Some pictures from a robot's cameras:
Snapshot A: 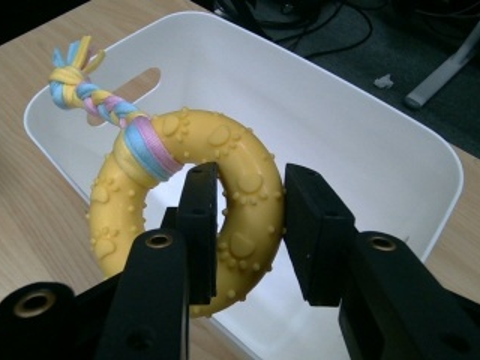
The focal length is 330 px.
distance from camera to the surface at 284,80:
10.7 in
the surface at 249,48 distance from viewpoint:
10.8 in
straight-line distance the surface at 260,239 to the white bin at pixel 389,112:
7.0 in
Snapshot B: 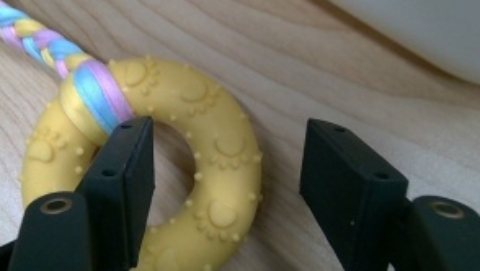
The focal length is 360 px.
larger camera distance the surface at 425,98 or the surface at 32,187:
the surface at 425,98
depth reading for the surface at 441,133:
4.8 in
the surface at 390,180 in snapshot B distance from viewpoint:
2.8 in
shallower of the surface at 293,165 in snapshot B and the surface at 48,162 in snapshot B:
the surface at 48,162 in snapshot B
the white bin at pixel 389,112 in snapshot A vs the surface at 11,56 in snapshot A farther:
the surface at 11,56 in snapshot A
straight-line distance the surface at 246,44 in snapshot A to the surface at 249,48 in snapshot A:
0.2 in
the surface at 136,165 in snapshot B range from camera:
2.8 in
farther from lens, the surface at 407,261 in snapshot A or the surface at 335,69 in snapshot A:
the surface at 335,69 in snapshot A
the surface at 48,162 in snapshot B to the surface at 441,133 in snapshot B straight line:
4.6 in
